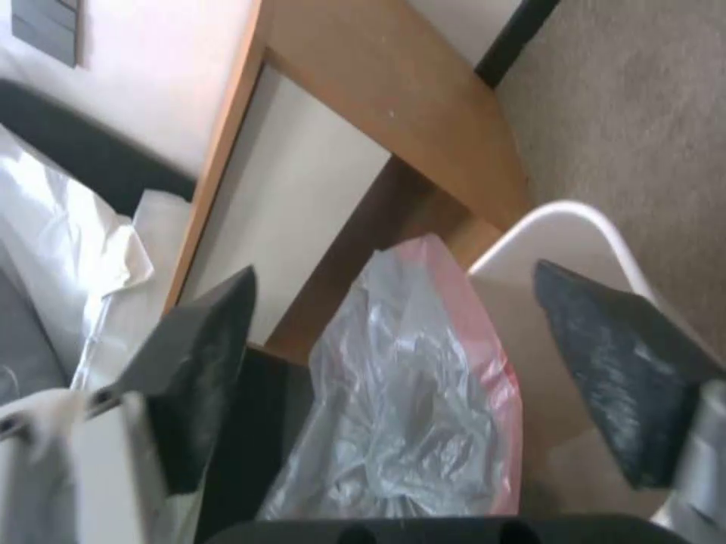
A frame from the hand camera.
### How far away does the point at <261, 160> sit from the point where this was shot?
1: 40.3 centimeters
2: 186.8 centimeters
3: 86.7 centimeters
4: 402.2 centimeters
1

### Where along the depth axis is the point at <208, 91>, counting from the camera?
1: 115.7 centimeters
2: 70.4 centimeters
2

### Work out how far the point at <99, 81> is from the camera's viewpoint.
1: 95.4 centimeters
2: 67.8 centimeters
2

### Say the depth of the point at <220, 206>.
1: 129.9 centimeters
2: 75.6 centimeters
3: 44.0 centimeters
3

